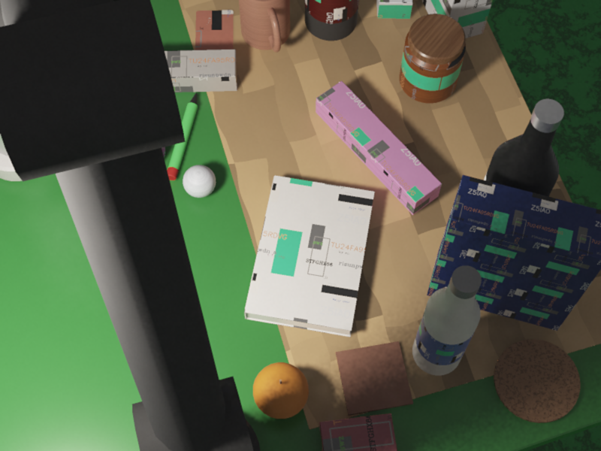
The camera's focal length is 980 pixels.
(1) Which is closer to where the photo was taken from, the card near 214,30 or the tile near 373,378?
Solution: the tile
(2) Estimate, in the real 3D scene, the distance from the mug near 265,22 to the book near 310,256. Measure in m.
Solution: 0.34 meters
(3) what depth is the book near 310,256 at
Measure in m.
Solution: 1.23 meters
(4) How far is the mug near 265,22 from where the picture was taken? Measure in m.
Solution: 1.34 meters
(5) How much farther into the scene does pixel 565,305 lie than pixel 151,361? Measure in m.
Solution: 0.31 meters
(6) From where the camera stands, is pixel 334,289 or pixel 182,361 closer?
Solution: pixel 182,361
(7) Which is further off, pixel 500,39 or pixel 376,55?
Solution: pixel 500,39
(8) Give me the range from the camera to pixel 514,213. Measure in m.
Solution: 1.04 meters
